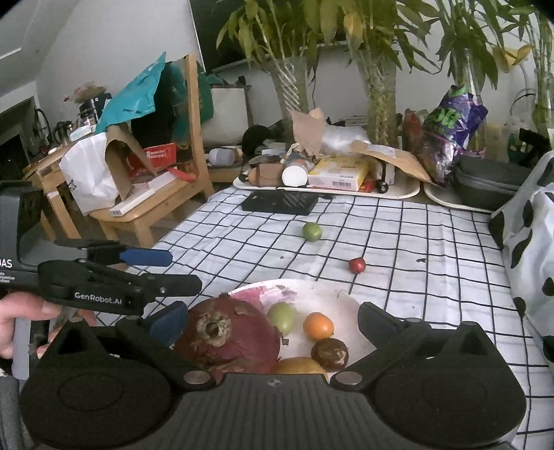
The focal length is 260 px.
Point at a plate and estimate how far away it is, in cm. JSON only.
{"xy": [308, 296], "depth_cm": 27.7}
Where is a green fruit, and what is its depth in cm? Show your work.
Pixel: (281, 314)
Opposite edges: (272, 305), (293, 326)
Size in the image = √((293 − 272)² + (326 − 305)²) = 30 px
True size ≈ 3.0 cm
Depth = focal length × true size ÷ size in the image = 260 × 3.0 ÷ 30 = 26.0 cm
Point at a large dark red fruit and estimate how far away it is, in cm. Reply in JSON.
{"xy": [228, 335], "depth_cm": 15.1}
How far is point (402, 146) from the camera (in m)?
0.768
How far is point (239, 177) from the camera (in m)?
0.630
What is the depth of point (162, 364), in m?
0.059
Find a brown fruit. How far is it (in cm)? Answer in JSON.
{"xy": [329, 352], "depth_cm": 21.1}
